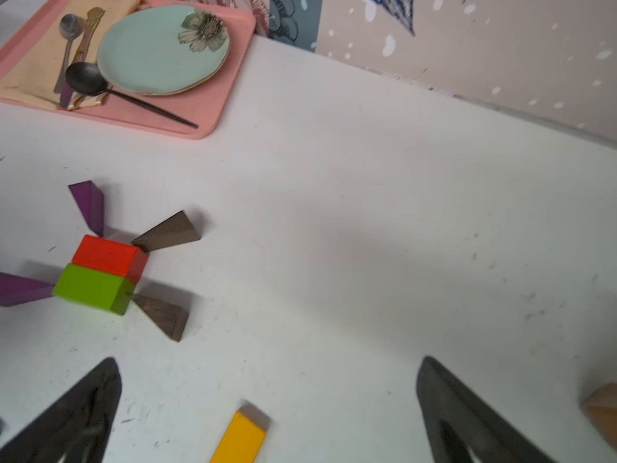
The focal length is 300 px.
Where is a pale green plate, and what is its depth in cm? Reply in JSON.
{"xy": [146, 63], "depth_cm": 45.4}
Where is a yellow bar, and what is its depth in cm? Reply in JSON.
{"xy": [243, 439], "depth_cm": 23.7}
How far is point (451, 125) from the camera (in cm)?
40.6
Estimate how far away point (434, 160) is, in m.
0.380
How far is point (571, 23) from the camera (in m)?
0.345
